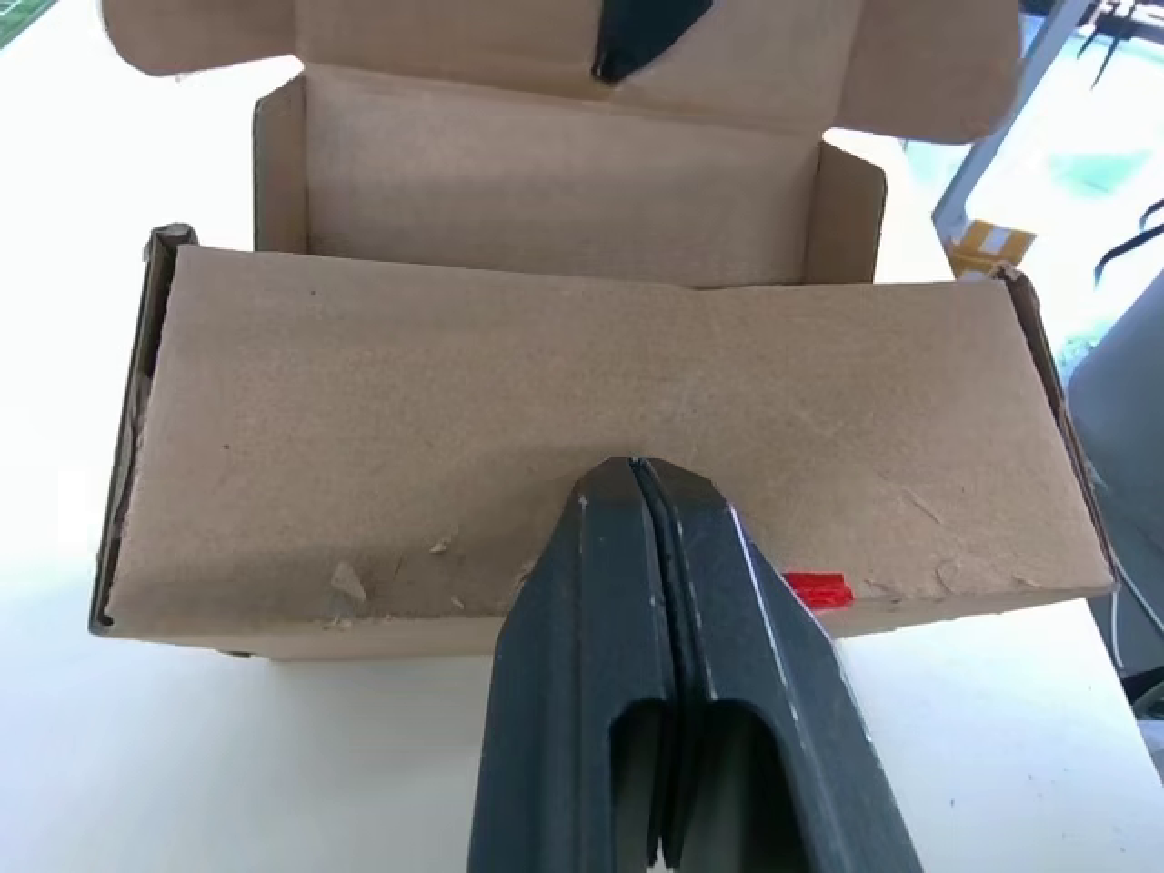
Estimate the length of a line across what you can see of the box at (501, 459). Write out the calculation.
Actual span ≈ 14.8 cm
Opposite edges: (123, 437), (1082, 495)
Span in the image = sqrt((1082 - 123)^2 + (495 - 437)^2) = 961 px
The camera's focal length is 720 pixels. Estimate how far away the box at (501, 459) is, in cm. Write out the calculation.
Depth = focal length * actual span / span in the image = 720 * 14.8 / 961 = 11.1 cm
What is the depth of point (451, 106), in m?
0.172
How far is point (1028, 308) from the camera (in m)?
0.130
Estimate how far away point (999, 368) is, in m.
0.122
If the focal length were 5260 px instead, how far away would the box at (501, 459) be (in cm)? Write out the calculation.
Depth = focal length * actual span / span in the image = 5260 * 14.8 / 961 = 81.0 cm
